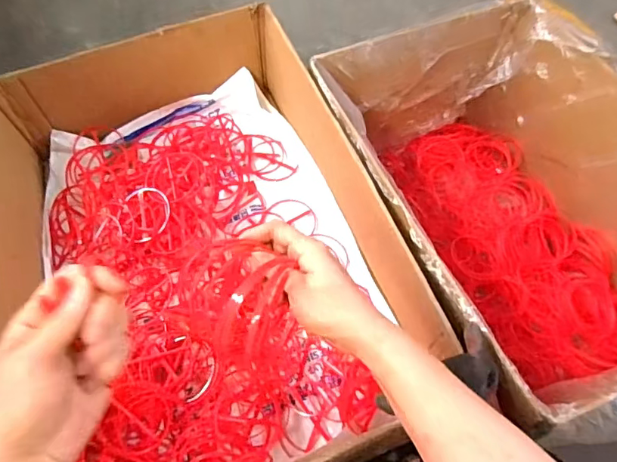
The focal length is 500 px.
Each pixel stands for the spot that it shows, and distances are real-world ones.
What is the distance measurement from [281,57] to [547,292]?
571 mm

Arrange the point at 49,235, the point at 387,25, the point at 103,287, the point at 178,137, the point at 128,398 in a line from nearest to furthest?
the point at 103,287
the point at 128,398
the point at 49,235
the point at 178,137
the point at 387,25

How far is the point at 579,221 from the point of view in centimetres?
90.9

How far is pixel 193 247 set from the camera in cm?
73.2

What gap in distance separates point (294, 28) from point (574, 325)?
95.1cm

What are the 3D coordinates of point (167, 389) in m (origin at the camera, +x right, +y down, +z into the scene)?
(-0.183, 0.202, 0.636)

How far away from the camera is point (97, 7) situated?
4.071ft

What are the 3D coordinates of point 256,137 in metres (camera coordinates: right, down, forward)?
(-0.096, -0.171, 0.881)

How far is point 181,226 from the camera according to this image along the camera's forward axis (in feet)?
2.409

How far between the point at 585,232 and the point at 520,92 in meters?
0.272

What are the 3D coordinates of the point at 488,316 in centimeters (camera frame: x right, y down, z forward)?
(29.1, 13.8, 84.7)

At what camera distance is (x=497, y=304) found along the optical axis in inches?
33.51

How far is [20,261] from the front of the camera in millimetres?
653

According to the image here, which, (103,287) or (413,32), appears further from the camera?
(413,32)

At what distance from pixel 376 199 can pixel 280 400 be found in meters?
0.295

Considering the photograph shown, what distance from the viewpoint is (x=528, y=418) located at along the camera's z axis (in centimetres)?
54.1

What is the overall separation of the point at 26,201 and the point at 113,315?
51.4 centimetres

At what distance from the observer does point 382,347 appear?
0.363 metres

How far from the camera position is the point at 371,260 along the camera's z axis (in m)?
0.694

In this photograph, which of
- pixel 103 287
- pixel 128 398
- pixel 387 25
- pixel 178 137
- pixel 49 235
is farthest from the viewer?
pixel 387 25

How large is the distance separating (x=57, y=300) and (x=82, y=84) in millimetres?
598

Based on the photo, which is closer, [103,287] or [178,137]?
[103,287]
